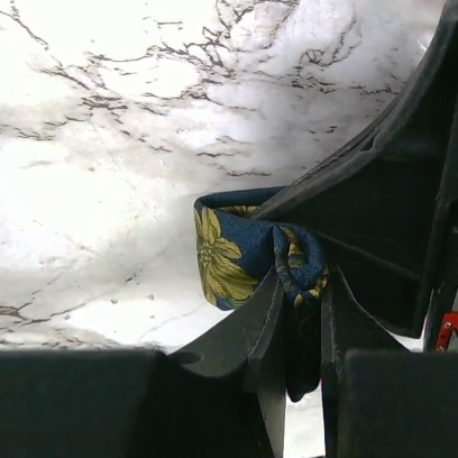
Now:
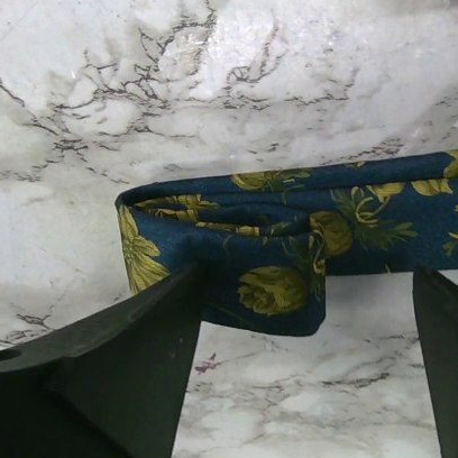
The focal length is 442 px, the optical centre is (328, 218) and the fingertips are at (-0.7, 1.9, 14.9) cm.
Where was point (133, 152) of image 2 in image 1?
[182, 118]
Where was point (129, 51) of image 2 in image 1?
[200, 12]
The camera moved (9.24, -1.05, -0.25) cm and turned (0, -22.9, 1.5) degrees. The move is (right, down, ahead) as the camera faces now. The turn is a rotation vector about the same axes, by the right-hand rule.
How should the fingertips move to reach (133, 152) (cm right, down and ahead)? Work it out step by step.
Same point in image 1: (182, 118)
Lens distortion: small
Corrected for the turn = (182, 118) rotated by (0, 22.9, -1.5) degrees = (361, 124)
Shift in x = 361 - 133 = 228 px
Pixels from centre = 361 - 328 = 33 px
Depth = (focal length · move right - pixels from centre · move ahead) / shift = (442 · 9.24 - 33 · (-0.25)) / 228 = (4084.08 - (-8.25)) / 228 = 4092.33 / 228 = 17.9 cm
Right of the camera = (x - centre x) · depth / focal length = (133 - 328) · 17.9 / 442 = -7.9 cm
Down from the camera = (y - centre y) · depth / focal length = (152 - 218) · 17.9 / 442 = -2.7 cm
Offset = (right, down, depth) - fingertips = (-7.9, -2.7, 17.9) - (-0.7, 1.9, 14.9) = (-7.2, -4.6, 3.0) cm
Between the fingers? no
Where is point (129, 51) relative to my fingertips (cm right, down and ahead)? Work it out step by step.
Same point in image 1: (200, 12)
Lens distortion: small
Corrected for the turn = (200, 12) rotated by (0, 22.9, -1.5) degrees = (375, 20)
Shift in x = 375 - 129 = 246 px
Pixels from centre = 375 - 328 = 47 px
Depth = (focal length · move right - pixels from centre · move ahead) / shift = (442 · 9.24 - 47 · (-0.25)) / 246 = (4084.08 - (-11.75)) / 246 = 4095.83 / 246 = 16.6 cm
Right of the camera = (x - centre x) · depth / focal length = (129 - 328) · 16.6 / 442 = -7.5 cm
Down from the camera = (y - centre y) · depth / focal length = (51 - 218) · 16.6 / 442 = -6.3 cm
Offset = (right, down, depth) - fingertips = (-7.5, -6.3, 16.6) - (-0.7, 1.9, 14.9) = (-6.8, -8.2, 1.7) cm
Between the fingers? no
